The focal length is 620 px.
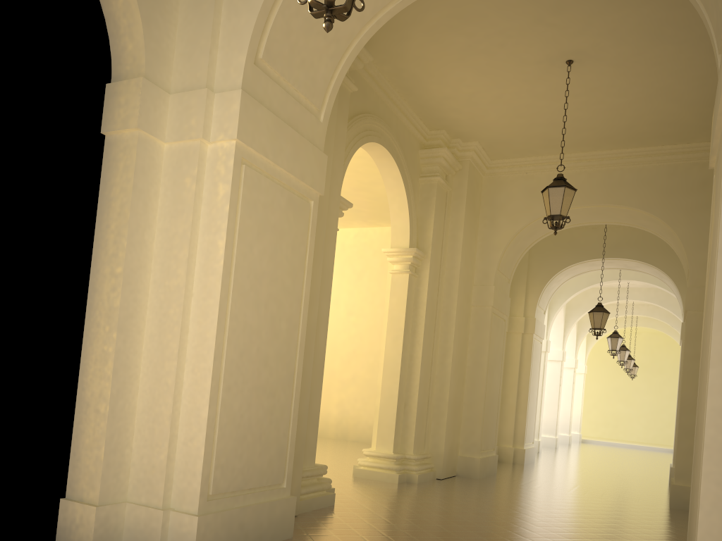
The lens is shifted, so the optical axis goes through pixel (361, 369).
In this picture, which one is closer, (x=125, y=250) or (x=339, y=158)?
(x=125, y=250)

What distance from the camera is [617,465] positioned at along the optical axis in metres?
19.4

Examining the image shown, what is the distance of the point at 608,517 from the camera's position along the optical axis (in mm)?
9415

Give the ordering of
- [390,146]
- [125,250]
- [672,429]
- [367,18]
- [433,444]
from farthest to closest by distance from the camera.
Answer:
[672,429]
[433,444]
[390,146]
[367,18]
[125,250]

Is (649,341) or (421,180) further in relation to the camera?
(649,341)

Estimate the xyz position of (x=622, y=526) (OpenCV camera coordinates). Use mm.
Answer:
(3701, 2235, 8748)

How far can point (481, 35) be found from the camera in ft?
27.9

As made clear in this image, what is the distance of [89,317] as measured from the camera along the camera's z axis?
5.27m

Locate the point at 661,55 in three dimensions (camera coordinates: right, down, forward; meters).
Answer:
(4.17, -4.36, 8.57)

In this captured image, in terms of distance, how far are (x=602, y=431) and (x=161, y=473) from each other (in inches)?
1389

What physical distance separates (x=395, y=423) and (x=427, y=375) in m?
1.24

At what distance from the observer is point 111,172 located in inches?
208

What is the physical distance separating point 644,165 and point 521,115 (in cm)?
280

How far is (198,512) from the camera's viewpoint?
5.10 metres

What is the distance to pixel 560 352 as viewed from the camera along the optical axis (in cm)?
2516

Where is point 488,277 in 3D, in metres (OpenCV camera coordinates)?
(2.67, -1.90, 12.88)

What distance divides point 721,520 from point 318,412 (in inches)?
215

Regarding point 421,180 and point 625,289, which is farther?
point 625,289

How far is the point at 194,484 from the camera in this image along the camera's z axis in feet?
16.8

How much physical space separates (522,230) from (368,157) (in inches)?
147

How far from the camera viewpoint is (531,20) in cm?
807

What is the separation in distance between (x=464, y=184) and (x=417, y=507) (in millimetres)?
6716

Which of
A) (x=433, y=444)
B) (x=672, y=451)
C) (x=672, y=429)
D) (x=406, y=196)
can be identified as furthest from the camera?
(x=672, y=429)
